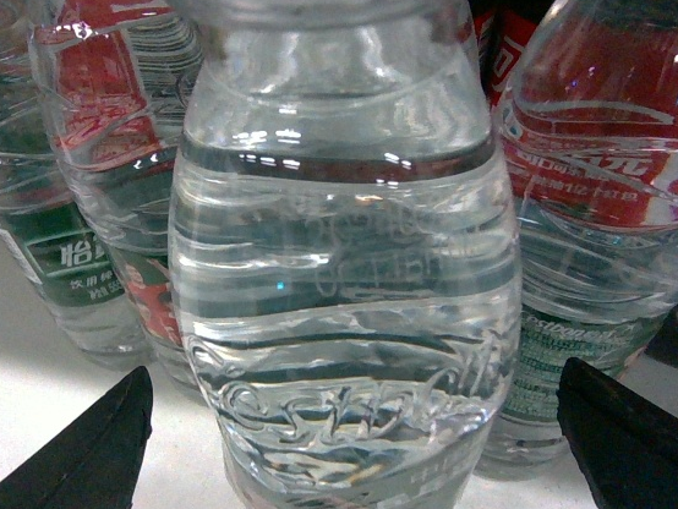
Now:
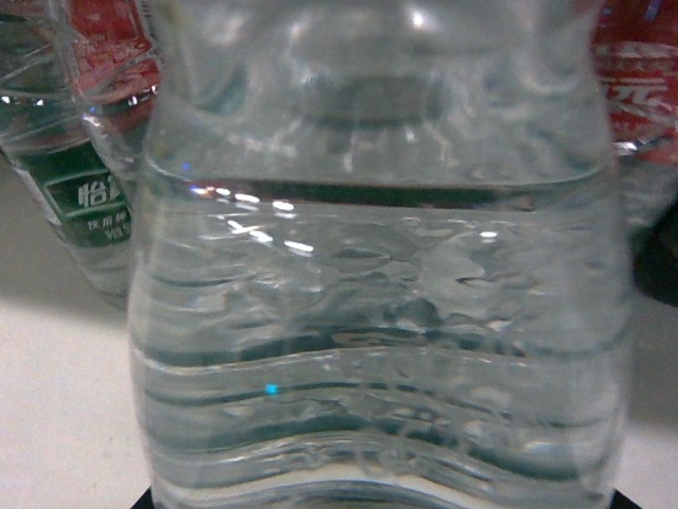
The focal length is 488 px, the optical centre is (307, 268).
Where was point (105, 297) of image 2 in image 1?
[88, 355]
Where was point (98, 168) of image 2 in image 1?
[83, 228]
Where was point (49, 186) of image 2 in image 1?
[30, 246]
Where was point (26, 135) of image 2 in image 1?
[6, 190]
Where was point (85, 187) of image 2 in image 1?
[68, 247]
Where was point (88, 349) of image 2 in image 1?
[67, 411]
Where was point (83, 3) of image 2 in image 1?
[73, 62]
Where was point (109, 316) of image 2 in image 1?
[91, 374]
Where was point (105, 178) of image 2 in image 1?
[91, 237]
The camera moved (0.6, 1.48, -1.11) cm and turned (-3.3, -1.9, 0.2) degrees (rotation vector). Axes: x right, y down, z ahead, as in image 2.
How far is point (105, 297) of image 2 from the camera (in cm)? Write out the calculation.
Same point in image 1: (88, 355)
Lens distortion: small
Without the rotation = (88, 355) rotated by (3.3, 1.9, -0.2) degrees = (109, 326)
Disparity in y = 326 - 297 = 29 px
Pixels from centre = 326 - 268 = 58 px
Depth = (focal length * move down - pixels from centre * move ahead) / disparity = (488 * 1.48 - 58 * (-1.11)) / 29 = (722.24 - (-64.38)) / 29 = 786.62 / 29 = 27.1 cm
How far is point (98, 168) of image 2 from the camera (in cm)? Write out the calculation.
Same point in image 1: (83, 228)
Lens distortion: small
Without the rotation = (83, 228) rotated by (3.3, 1.9, -0.2) degrees = (101, 201)
Disparity in y = 201 - 168 = 33 px
Pixels from centre = 201 - 268 = -67 px
Depth = (focal length * move down - pixels from centre * move ahead) / disparity = (488 * 1.48 - (-67) * (-1.11)) / 33 = (722.24 - 74.37) / 33 = 647.87 / 33 = 19.6 cm
